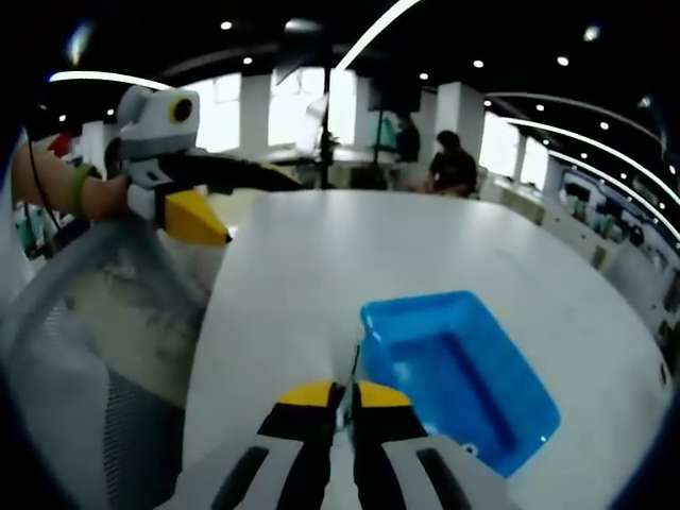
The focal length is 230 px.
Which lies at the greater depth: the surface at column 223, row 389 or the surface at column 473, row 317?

the surface at column 473, row 317

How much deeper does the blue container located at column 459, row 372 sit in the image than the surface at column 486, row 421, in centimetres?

4.7 cm

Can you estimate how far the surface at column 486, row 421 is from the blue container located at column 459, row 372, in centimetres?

5.9 cm

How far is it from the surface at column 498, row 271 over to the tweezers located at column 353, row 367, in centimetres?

34.8 cm

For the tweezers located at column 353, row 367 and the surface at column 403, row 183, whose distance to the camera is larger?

the surface at column 403, row 183

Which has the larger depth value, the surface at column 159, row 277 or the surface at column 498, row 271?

the surface at column 498, row 271

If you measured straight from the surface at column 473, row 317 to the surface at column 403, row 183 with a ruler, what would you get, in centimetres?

230.9 cm

